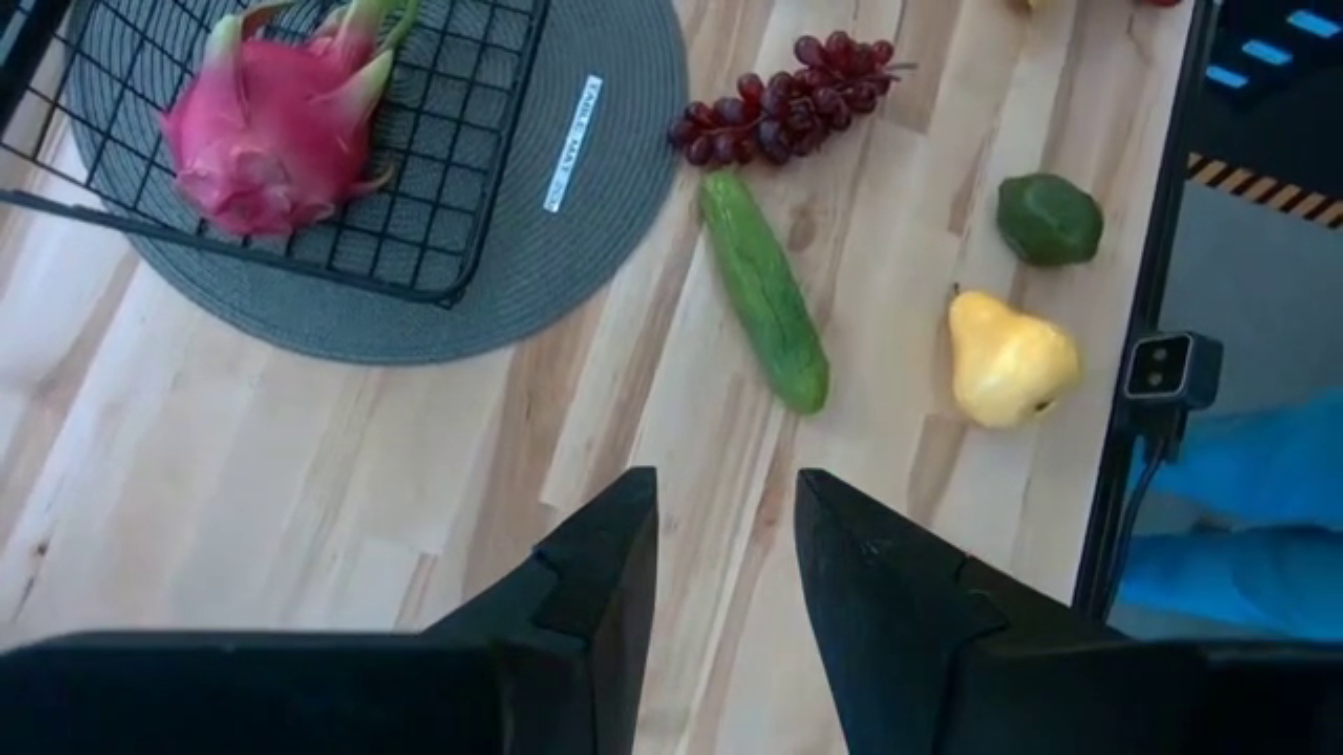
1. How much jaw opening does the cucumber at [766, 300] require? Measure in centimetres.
Probably around 4.1 cm.
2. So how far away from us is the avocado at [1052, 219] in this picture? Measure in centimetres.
43.4 cm, roughly.
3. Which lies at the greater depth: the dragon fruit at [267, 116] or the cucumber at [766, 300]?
The cucumber is the more distant one.
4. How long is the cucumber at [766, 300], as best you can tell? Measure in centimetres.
Looks like 16.3 cm.
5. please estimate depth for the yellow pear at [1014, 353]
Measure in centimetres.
It's 39.7 cm away.
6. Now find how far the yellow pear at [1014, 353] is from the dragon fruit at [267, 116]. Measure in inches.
16.5 in
